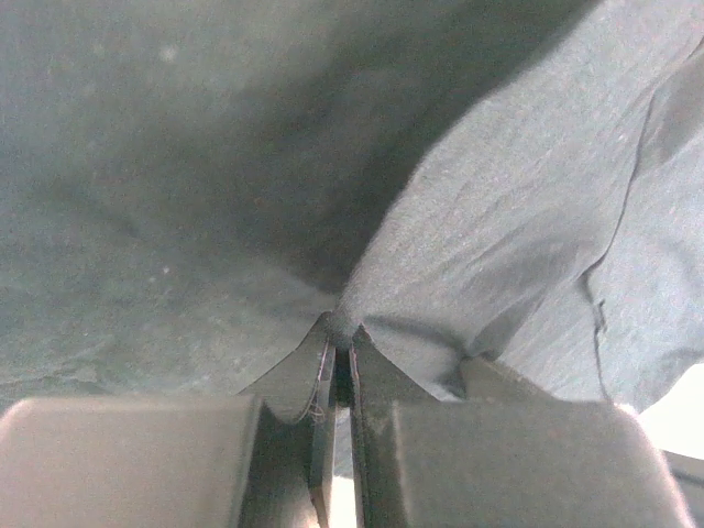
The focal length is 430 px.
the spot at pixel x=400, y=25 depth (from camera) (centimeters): 12.7
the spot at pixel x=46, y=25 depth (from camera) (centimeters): 9.7
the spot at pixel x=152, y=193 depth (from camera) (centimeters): 13.3
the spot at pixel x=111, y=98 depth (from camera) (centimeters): 11.2
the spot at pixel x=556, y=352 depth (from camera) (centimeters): 35.0
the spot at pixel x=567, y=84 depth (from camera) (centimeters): 15.8
